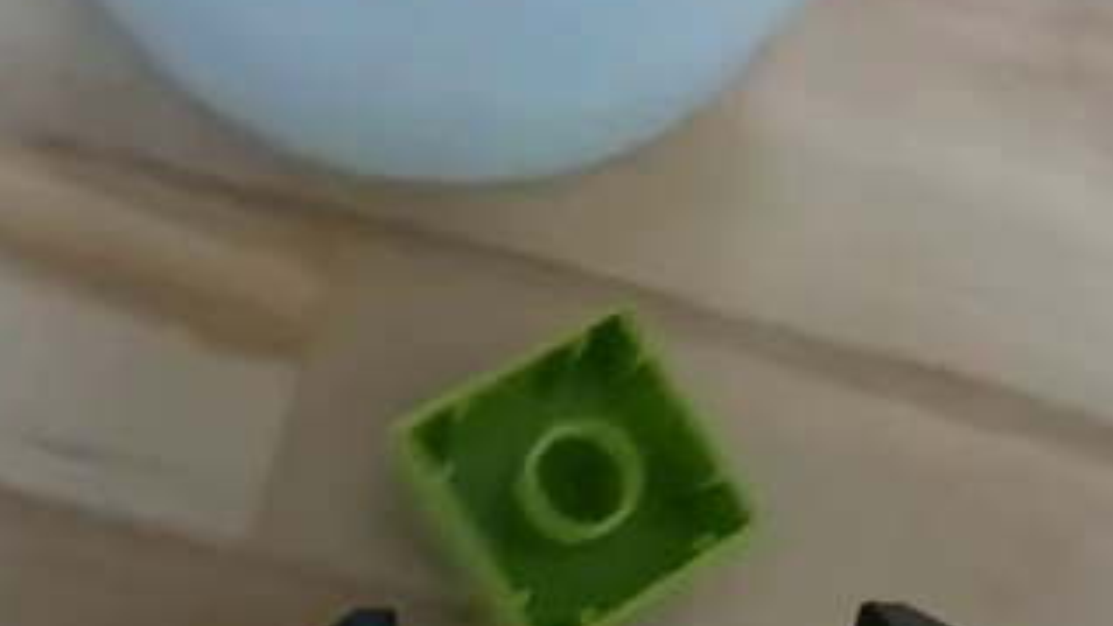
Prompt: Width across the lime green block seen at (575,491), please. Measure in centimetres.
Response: It's about 3.3 cm across.

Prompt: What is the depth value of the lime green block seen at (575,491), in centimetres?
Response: 13.6 cm or so.

